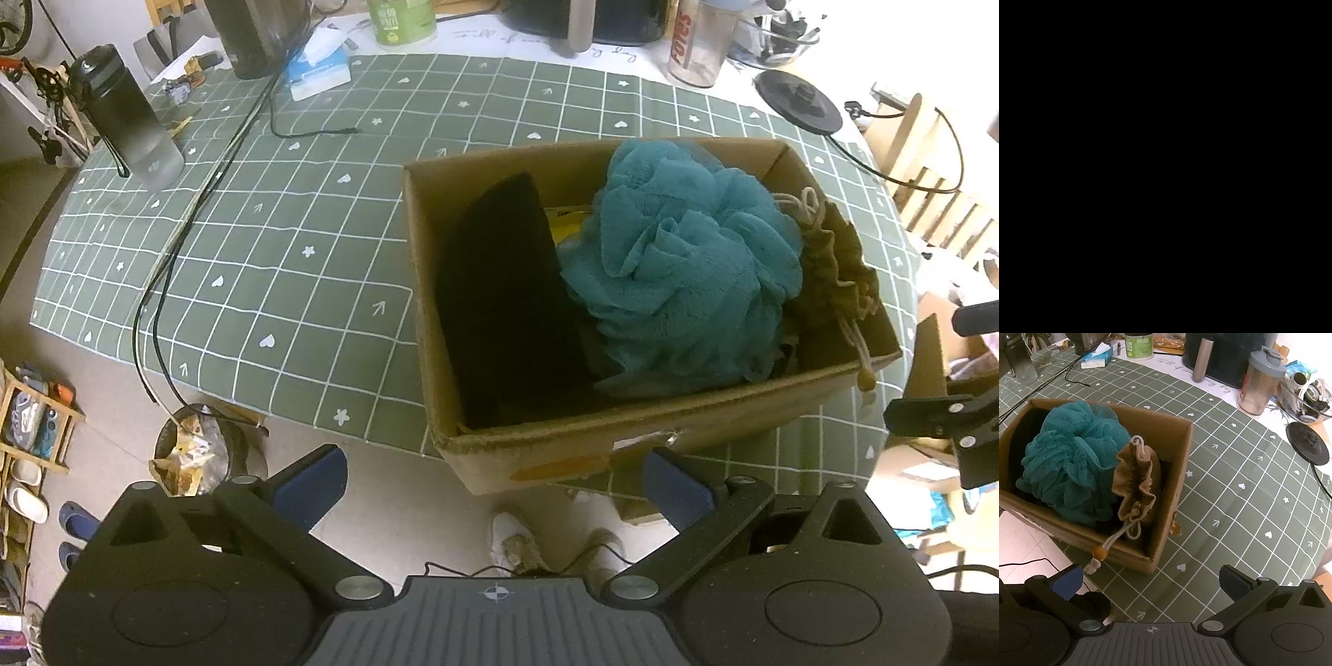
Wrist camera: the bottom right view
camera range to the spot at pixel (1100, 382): 51.2 cm
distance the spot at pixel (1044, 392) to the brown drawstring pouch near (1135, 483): 57.4 cm
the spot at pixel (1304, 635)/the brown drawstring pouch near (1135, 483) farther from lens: the brown drawstring pouch near (1135, 483)
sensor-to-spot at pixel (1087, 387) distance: 50.1 cm
